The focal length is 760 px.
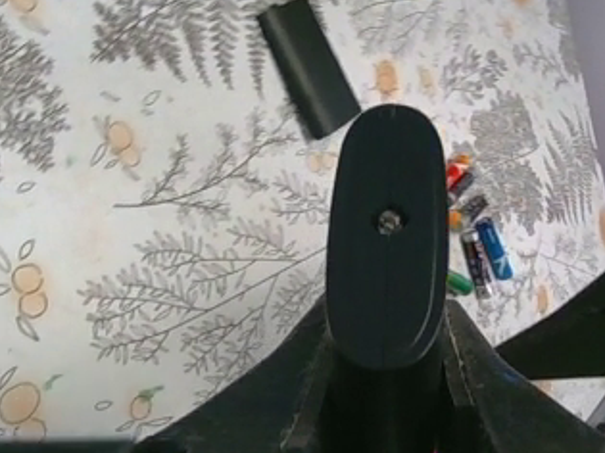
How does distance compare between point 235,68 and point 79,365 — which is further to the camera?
point 235,68

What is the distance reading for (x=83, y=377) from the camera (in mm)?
249

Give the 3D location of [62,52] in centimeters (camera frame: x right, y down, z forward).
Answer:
(-7.8, -5.7, 26.0)

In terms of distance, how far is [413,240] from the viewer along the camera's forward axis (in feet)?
0.29

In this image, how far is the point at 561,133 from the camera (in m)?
0.61

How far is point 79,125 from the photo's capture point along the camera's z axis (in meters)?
0.26

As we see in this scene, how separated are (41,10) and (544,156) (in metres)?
0.42

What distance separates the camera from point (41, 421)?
23.7 cm

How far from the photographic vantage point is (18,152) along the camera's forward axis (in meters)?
0.24

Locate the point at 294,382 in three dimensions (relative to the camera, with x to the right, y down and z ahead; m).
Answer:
(-0.001, 0.020, 0.097)

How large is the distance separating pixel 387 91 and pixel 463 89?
0.309ft

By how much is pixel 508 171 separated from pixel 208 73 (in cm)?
27.5

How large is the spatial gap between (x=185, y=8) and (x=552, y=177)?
0.37m

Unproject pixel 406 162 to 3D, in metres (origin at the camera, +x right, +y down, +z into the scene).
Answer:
(0.013, -0.008, 0.093)

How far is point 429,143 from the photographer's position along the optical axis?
0.309 ft

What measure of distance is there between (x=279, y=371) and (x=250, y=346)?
0.21 m

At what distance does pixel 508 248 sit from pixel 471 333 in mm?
399

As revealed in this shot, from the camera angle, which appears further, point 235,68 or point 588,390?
point 588,390

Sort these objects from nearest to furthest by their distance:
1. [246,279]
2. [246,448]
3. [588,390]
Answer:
1. [246,448]
2. [246,279]
3. [588,390]

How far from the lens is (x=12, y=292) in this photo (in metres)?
0.24

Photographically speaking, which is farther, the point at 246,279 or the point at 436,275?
the point at 246,279

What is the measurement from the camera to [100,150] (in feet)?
0.87

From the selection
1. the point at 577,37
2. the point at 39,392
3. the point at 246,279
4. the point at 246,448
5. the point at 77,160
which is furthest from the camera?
the point at 577,37
